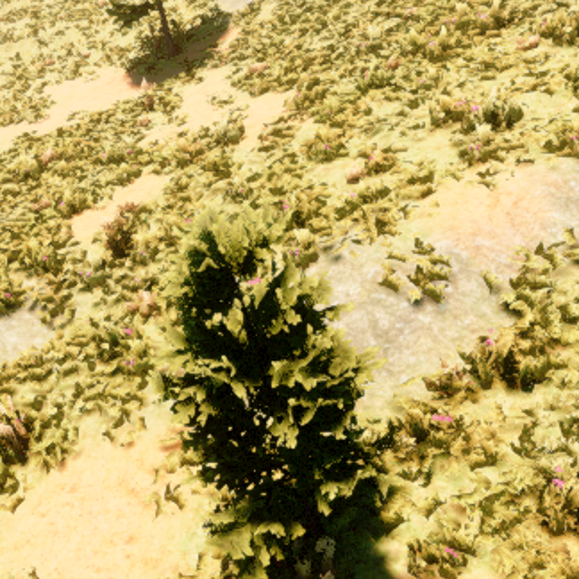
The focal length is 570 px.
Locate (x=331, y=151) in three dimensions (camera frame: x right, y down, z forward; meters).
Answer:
(0.59, -2.27, 9.90)

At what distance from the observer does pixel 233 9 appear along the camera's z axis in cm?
1862

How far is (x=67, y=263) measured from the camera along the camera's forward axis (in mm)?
9862

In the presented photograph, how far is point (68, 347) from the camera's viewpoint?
8.43 metres

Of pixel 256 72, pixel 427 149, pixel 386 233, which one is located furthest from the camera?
pixel 256 72

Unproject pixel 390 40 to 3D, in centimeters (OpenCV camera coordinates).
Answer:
(198, -528, 1313)

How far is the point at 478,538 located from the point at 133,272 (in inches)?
253

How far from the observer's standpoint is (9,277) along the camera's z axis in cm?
978

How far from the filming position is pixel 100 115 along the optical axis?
1540 cm

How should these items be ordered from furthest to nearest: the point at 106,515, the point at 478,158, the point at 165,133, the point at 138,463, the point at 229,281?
1. the point at 165,133
2. the point at 478,158
3. the point at 138,463
4. the point at 106,515
5. the point at 229,281

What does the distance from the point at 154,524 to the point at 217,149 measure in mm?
7594

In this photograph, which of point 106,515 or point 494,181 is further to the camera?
point 494,181

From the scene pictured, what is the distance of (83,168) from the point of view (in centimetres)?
1254

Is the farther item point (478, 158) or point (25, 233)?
point (25, 233)

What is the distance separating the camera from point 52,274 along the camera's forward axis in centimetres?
963

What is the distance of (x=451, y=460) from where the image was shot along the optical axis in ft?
19.6

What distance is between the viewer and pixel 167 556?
5.87 meters

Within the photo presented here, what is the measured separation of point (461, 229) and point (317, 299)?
3898mm

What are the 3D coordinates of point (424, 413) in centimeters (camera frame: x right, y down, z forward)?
(137, 134, 642)

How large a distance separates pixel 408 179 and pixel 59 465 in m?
6.26

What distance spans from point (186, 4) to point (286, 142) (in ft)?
40.5

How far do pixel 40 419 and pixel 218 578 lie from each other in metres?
3.71

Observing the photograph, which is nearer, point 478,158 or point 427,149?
point 478,158
